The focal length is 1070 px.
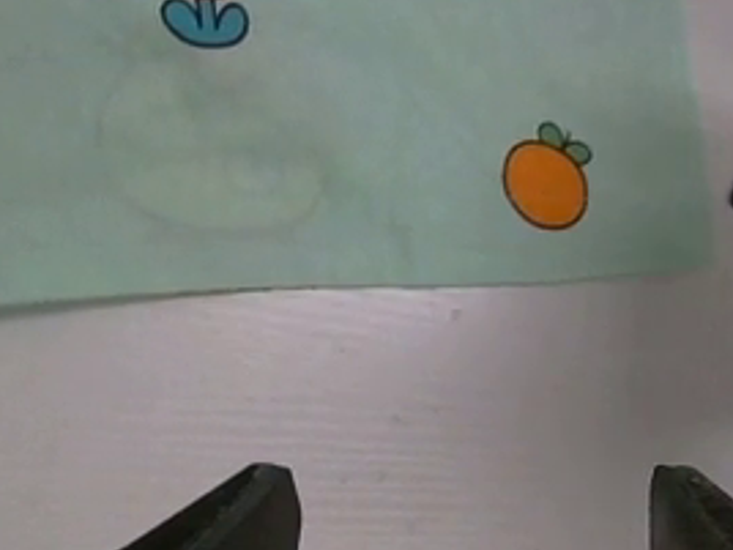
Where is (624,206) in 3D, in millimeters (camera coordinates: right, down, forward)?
(98, -26, 401)

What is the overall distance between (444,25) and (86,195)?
139 millimetres

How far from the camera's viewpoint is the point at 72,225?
33.9 centimetres

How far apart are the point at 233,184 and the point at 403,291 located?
0.217 ft

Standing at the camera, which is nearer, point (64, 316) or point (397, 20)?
point (64, 316)

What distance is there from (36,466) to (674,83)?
271 millimetres

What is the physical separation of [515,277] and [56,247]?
0.153 meters

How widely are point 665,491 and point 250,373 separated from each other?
23.0cm

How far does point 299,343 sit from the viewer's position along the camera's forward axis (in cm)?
35.5

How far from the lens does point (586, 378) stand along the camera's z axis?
1.269 ft

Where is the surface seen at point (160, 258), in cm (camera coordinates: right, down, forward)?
(-6.3, -0.4, 34.5)

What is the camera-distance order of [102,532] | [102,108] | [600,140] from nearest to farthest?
[102,532]
[102,108]
[600,140]

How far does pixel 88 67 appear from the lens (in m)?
0.349

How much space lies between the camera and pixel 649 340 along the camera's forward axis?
0.398 metres

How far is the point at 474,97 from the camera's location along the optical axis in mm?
389

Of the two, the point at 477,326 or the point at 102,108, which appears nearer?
the point at 102,108

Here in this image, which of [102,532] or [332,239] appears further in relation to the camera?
[332,239]

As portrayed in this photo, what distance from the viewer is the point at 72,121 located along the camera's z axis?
345mm

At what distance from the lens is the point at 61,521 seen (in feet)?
1.064

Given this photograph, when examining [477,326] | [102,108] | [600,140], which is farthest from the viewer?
[600,140]

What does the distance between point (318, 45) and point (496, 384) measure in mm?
131

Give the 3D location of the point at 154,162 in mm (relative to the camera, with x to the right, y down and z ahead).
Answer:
(-65, -34, 350)

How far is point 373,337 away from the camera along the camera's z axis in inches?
14.31
